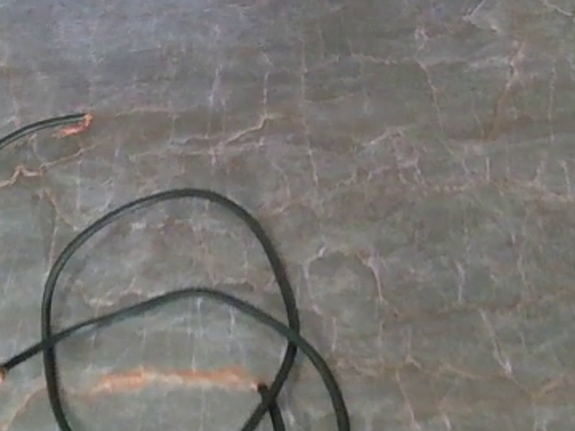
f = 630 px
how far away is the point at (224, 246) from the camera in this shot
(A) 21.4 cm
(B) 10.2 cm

A

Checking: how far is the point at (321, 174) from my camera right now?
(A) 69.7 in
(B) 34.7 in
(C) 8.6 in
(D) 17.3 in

C

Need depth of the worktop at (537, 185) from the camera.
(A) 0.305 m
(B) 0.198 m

B

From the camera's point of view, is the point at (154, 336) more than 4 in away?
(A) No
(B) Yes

B

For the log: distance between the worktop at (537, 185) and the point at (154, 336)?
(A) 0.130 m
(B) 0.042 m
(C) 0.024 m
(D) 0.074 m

A

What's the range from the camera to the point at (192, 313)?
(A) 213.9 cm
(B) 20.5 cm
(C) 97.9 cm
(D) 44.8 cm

B

